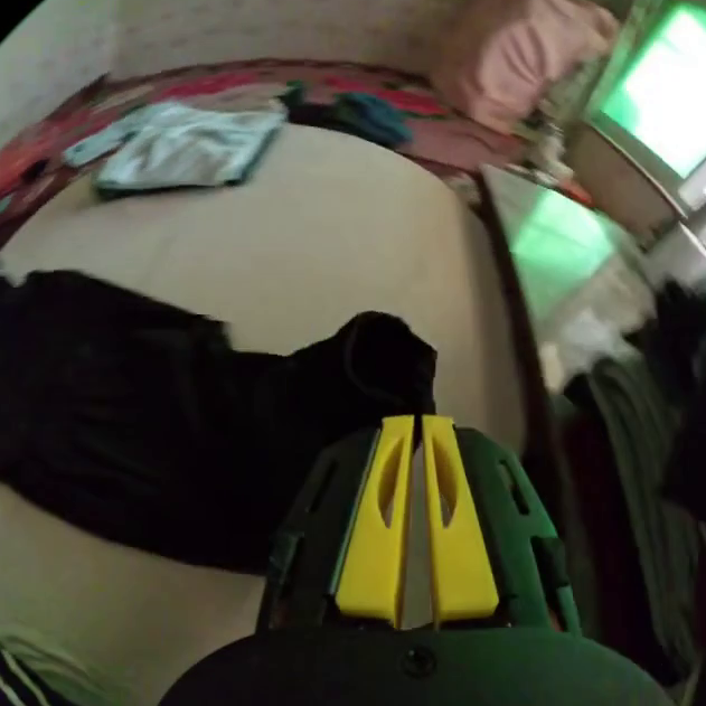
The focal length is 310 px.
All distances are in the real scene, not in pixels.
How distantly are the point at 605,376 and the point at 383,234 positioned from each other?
359 mm

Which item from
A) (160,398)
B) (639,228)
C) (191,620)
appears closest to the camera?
(191,620)

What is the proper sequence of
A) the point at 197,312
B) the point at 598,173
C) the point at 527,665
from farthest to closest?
the point at 598,173 > the point at 197,312 > the point at 527,665

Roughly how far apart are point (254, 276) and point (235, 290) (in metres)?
0.030

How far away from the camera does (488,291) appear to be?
437mm

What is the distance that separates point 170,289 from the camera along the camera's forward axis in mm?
373

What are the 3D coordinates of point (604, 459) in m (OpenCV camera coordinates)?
(0.233, 0.090, 0.217)

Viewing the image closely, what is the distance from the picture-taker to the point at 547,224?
1.623 ft

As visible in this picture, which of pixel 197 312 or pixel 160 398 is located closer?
pixel 160 398

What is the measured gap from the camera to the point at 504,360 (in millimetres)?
374

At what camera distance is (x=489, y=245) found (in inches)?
19.66

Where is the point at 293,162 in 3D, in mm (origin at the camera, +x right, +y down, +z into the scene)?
(-123, -362, 556)

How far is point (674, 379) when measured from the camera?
0.546ft

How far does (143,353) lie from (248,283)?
147 millimetres

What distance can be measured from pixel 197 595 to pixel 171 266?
38.3 cm

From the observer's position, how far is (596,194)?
0.921 meters

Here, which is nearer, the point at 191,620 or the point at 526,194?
the point at 191,620

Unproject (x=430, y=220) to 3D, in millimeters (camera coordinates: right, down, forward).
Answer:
(120, -226, 505)

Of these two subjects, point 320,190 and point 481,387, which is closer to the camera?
point 481,387

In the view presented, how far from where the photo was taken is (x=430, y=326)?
0.383 meters

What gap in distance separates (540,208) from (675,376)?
0.483 meters

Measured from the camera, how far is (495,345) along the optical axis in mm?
384

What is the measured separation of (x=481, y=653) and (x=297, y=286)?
0.391 m
